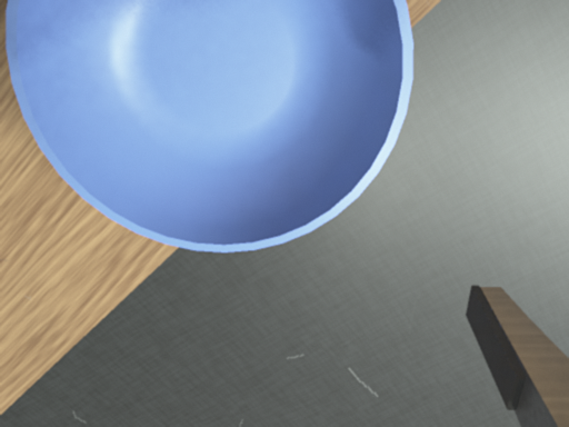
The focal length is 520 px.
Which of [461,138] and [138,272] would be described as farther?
[138,272]

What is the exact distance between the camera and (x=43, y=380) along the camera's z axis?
25.8 cm

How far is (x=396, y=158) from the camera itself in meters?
0.202

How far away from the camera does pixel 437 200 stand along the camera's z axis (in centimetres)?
21.1

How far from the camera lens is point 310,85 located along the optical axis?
0.601 feet

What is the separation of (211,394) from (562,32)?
0.220 metres

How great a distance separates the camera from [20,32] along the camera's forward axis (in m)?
0.150

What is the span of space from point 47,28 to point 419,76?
0.410 feet

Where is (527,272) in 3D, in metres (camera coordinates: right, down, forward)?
(0.106, 0.026, 0.227)

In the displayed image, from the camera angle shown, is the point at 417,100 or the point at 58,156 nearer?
the point at 58,156

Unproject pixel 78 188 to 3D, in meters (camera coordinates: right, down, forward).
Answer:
(-0.068, -0.008, 0.172)

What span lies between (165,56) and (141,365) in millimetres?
151

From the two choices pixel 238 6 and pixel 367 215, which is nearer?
pixel 238 6

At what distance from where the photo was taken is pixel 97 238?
0.218 m

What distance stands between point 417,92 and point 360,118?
0.104 ft

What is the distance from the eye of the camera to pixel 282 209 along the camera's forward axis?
185 mm

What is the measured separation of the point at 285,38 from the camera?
0.577 feet

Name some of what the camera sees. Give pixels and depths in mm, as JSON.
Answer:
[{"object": "bowl", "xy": [213, 109], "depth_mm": 187}]
